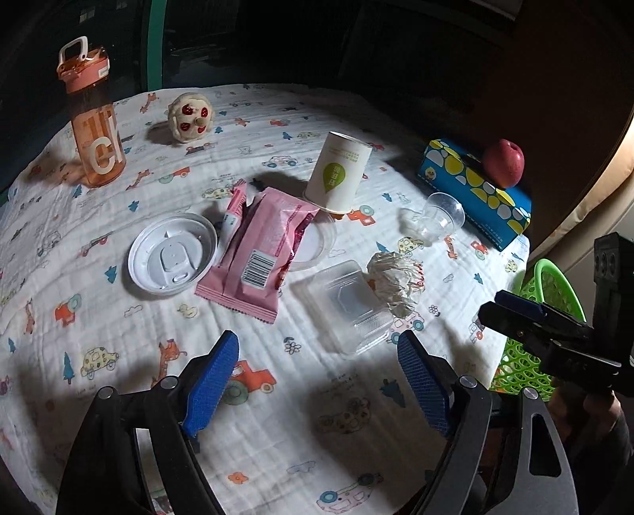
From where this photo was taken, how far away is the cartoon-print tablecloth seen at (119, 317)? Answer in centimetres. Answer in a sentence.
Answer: Along the camera's viewing axis, the cartoon-print tablecloth seen at (119, 317) is 17.0 centimetres out.
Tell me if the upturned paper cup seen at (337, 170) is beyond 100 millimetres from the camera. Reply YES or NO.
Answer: YES
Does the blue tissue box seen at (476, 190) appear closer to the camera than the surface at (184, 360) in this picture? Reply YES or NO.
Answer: NO
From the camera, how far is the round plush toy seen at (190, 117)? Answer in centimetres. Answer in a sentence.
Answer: The camera sees the round plush toy seen at (190, 117) at a depth of 29.0 centimetres.
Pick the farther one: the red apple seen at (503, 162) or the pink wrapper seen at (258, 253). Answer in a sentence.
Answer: Checking the red apple seen at (503, 162) against the pink wrapper seen at (258, 253), the farther from the camera turns out to be the red apple.
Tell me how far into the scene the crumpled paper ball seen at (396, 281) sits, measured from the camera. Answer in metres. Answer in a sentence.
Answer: The distance between the lens and the crumpled paper ball seen at (396, 281) is 0.199 metres.
